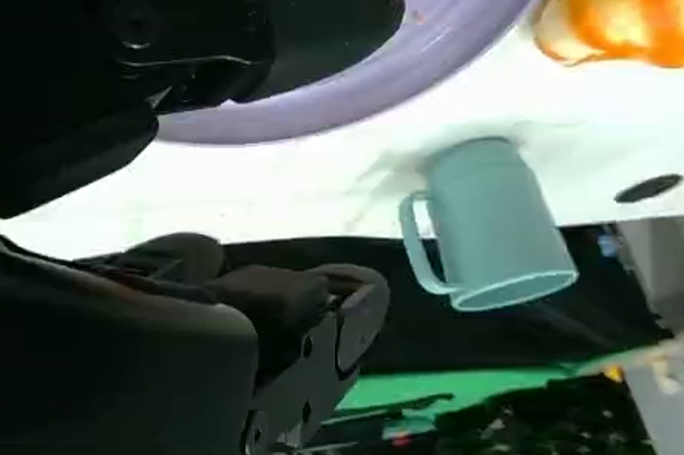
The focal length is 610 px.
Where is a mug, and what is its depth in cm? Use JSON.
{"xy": [502, 246], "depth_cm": 36.5}
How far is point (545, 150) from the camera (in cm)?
42.7
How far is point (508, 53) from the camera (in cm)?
30.6
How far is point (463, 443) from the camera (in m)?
3.70
